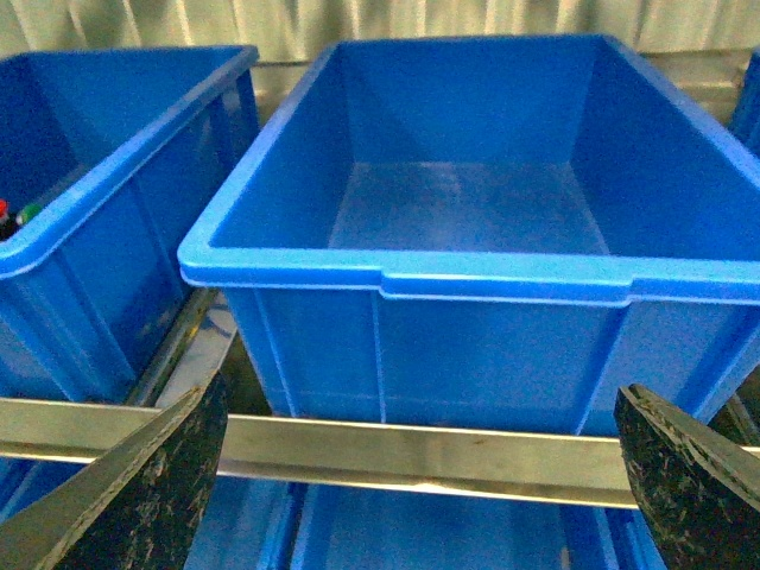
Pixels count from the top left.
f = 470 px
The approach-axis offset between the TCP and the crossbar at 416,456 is 6.1 inches.
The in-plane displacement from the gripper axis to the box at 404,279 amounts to 0.2 inches right and 1.7 inches down.
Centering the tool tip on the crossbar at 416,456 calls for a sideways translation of 0.7 inches right.
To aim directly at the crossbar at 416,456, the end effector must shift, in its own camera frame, down.
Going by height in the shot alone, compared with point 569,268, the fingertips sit lower.
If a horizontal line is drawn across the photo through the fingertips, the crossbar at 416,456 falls below it.
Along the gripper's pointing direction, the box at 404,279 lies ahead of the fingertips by 5.1 inches.
